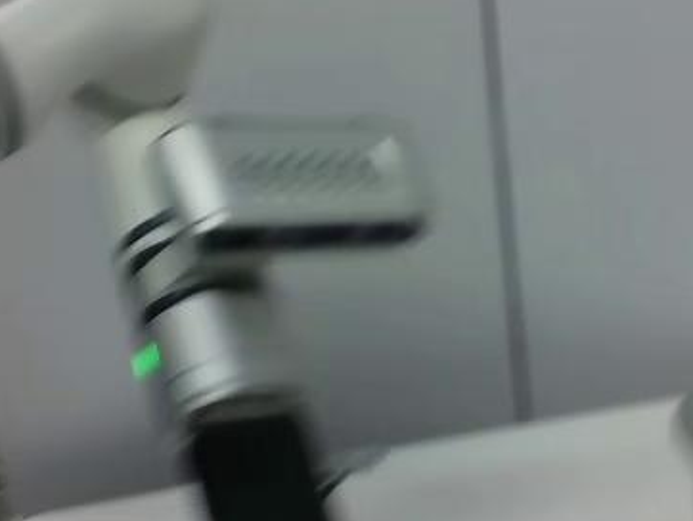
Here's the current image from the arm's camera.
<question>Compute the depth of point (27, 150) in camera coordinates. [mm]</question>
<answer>about 734 mm</answer>
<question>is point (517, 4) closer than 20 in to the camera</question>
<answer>nope</answer>
